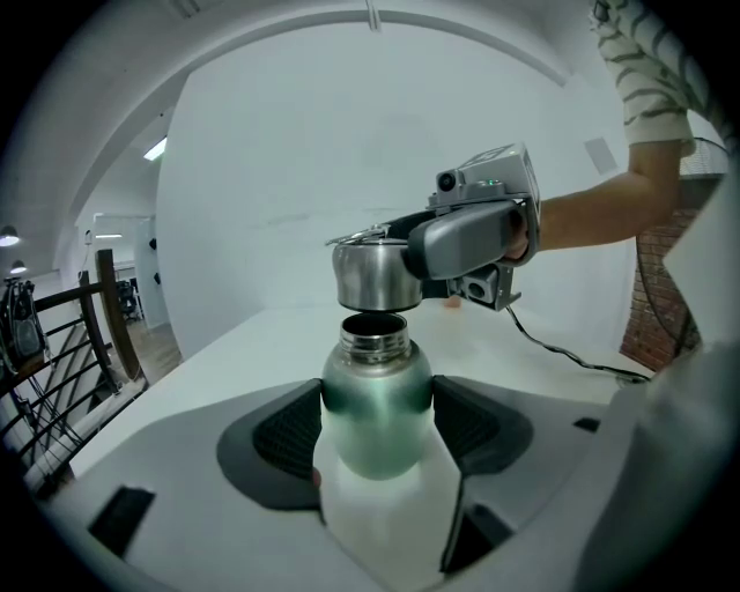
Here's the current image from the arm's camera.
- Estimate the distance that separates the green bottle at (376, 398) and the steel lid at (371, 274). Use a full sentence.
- The actual distance between the green bottle at (376, 398) and the steel lid at (371, 274) is close to 5.5 cm.
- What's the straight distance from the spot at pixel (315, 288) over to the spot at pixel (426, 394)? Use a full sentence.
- Measured in 3D, the distance from the spot at pixel (315, 288) to the spot at pixel (426, 394) is 51.0 cm.
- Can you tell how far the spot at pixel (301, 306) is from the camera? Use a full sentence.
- The camera depth at the spot at pixel (301, 306) is 54.5 cm.
